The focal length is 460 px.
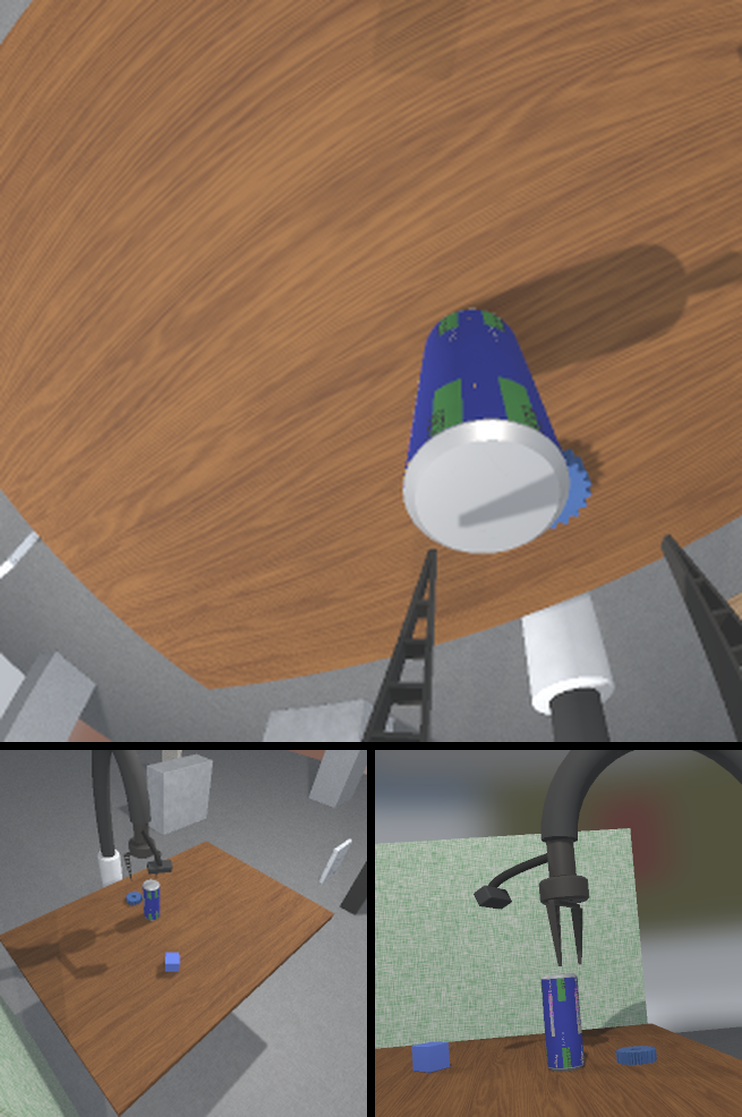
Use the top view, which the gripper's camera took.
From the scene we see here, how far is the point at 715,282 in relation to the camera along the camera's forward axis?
0.688 feet

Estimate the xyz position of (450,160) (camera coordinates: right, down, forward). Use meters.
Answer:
(0.038, -0.109, 0.216)

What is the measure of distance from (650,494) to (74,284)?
43.7cm

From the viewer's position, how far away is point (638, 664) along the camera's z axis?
4.061 feet

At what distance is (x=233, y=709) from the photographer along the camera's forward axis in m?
1.75

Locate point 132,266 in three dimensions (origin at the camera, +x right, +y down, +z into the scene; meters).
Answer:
(-0.157, -0.068, 0.268)

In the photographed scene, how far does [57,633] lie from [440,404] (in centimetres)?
285.2

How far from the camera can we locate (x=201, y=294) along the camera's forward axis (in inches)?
10.52

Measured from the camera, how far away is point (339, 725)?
4.659 feet

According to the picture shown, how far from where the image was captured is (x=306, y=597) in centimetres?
35.8

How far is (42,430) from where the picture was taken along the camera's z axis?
34.1 cm

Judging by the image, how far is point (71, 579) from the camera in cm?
152.9

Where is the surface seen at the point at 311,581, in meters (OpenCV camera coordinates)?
(-0.054, 0.173, 0.349)

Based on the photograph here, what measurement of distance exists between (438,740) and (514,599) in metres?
2.00

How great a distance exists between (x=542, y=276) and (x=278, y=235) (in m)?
0.15

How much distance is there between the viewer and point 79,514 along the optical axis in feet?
1.23

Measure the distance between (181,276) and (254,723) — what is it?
7.992ft
